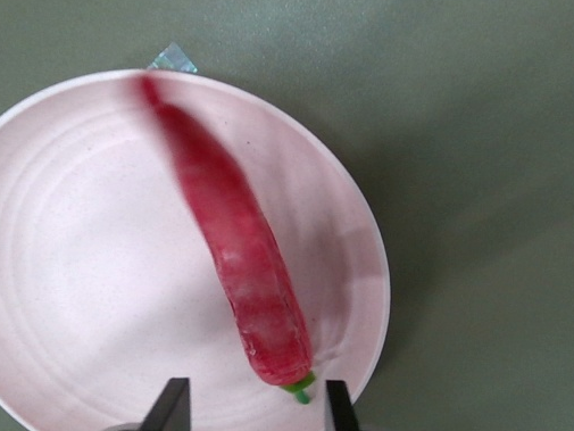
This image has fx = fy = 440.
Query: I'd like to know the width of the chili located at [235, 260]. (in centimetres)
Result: Around 2.7 cm
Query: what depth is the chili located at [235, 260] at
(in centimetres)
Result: Around 17.9 cm
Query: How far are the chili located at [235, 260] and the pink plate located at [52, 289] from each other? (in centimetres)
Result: Around 9.8 cm
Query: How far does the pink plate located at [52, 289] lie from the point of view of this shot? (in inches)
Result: Around 8.3 in
